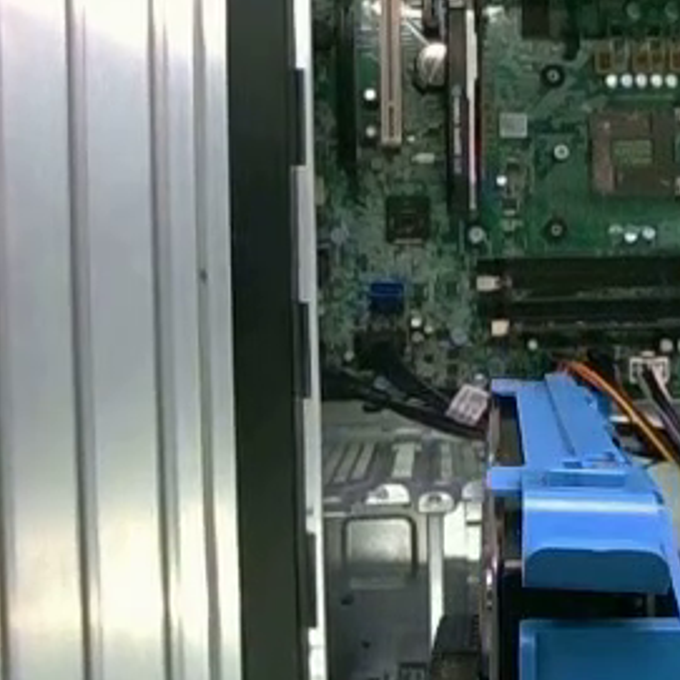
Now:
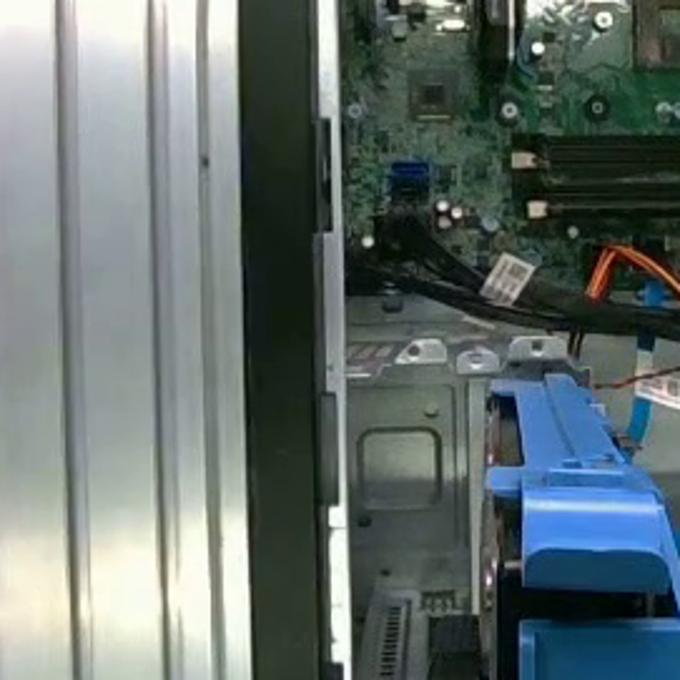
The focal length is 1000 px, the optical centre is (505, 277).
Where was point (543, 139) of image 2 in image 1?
[506, 261]
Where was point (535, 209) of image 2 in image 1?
[498, 327]
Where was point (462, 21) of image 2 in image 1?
[433, 154]
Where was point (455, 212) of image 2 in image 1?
[427, 327]
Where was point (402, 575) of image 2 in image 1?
[381, 648]
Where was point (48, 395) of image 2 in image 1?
[64, 486]
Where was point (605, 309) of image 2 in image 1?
hidden
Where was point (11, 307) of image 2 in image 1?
[29, 408]
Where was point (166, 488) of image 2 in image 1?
[170, 568]
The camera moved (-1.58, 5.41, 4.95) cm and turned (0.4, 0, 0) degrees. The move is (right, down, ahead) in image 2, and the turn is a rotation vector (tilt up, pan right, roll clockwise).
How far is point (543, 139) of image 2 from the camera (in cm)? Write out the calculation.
In image 1: (506, 261)
Lens distortion: small
Without the rotation = (506, 261) rotated by (-0.4, 0, 0) degrees = (506, 268)
Parallax in y = 268 - 139 = 129 px
Pixels from centre = 268 - 277 = -9 px
Depth = (focal length × move down - pixels from centre × move ahead) / parallax = (1000 × 5.41 - (-9) × 4.95) / 129 = (5410 - (-44.55)) / 129 = 5454.55 / 129 = 42.3 cm
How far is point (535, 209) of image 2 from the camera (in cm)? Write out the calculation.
In image 1: (498, 327)
Lens distortion: small
Without the rotation = (498, 327) rotated by (-0.4, 0, 0) degrees = (498, 334)
Parallax in y = 334 - 209 = 125 px
Pixels from centre = 334 - 277 = 57 px
Depth = (focal length × move down - pixels from centre × move ahead) / parallax = (1000 × 5.41 - 57 × 4.95) / 125 = (5410 - 282.15) / 125 = 5127.85 / 125 = 41.0 cm
